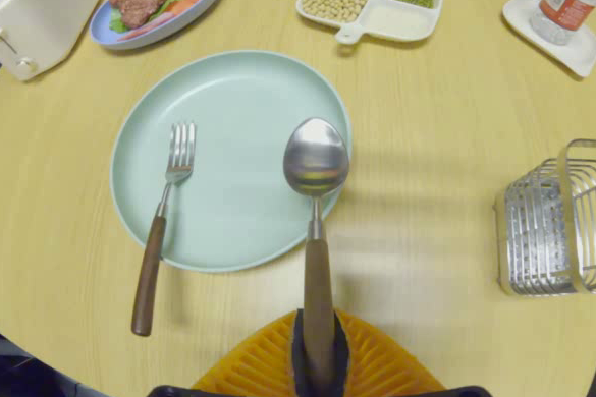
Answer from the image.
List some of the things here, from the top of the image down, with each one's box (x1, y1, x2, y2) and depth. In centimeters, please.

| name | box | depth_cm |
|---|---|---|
| light green plate | [110, 51, 353, 272] | 24.9 |
| fork with brown handle | [131, 121, 197, 336] | 27.2 |

